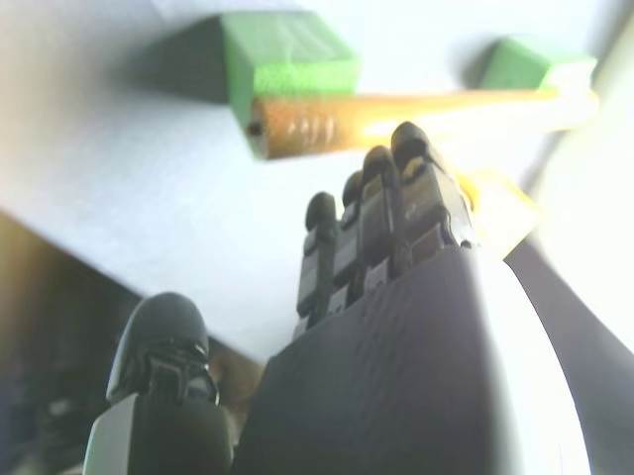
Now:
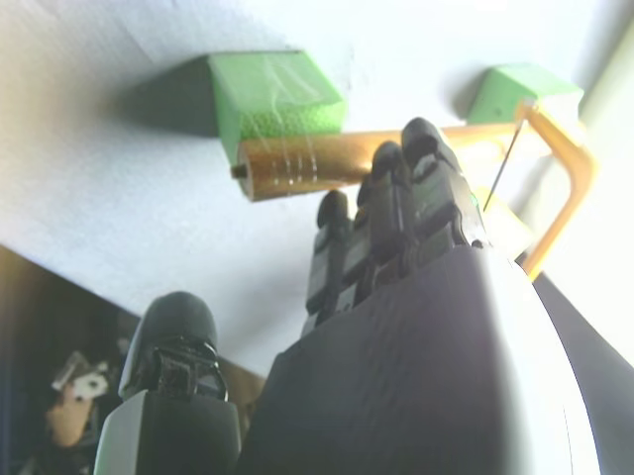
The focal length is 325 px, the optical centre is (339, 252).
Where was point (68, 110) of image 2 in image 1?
[78, 69]
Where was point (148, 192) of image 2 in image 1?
[156, 161]
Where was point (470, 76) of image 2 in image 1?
[480, 47]
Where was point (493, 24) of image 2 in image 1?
out of view
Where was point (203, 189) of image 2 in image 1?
[212, 160]
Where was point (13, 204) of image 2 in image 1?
[20, 170]
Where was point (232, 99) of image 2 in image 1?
[247, 53]
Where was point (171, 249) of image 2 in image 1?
[179, 224]
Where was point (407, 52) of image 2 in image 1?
[419, 19]
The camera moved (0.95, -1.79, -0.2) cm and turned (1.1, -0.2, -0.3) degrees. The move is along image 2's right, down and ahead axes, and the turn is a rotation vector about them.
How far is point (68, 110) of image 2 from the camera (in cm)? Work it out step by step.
In image 1: (78, 69)
Lens distortion: small
Corrected for the turn = (78, 69) rotated by (-1.1, 0.2, 0.3) degrees = (84, 76)
Shift in y = 76 - 110 = -34 px
Pixels from centre = 76 - 252 = -176 px
Depth = (focal length × move down - pixels from centre × move ahead) / shift = (325 × (-1.79) - (-176) × (-0.2)) / (-34) = (-581.75 - 35.2) / (-34) = -616.95 / (-34) = 18.1 cm
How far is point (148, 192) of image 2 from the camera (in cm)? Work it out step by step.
In image 1: (156, 161)
Lens distortion: small
Corrected for the turn = (156, 161) rotated by (-1.1, 0.2, 0.3) degrees = (159, 167)
Shift in y = 167 - 192 = -25 px
Pixels from centre = 167 - 252 = -85 px
Depth = (focal length × move down - pixels from centre × move ahead) / shift = (325 × (-1.79) - (-85) × (-0.2)) / (-25) = (-581.75 - 17) / (-25) = -598.75 / (-25) = 23.9 cm
